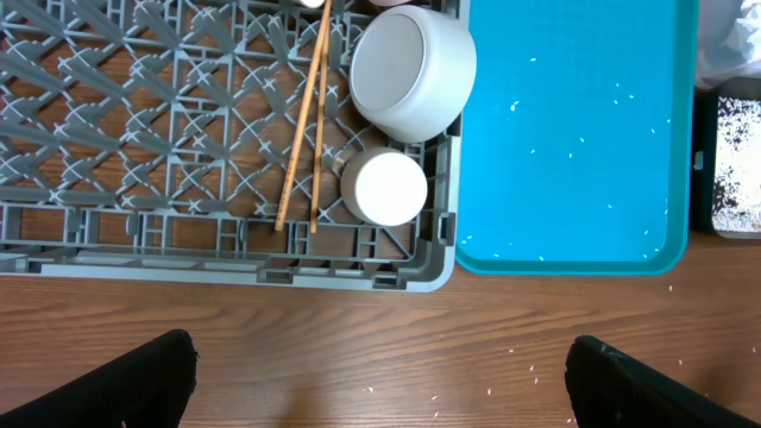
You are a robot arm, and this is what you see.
Query: Left or right of the gripper: the rack @ (x=178, y=257)?
Result: Confirmed: left.
Query: From the fingertips, how far forward (along the gripper axis) is the rack @ (x=178, y=257)?
Result: Close to 22.7 centimetres.
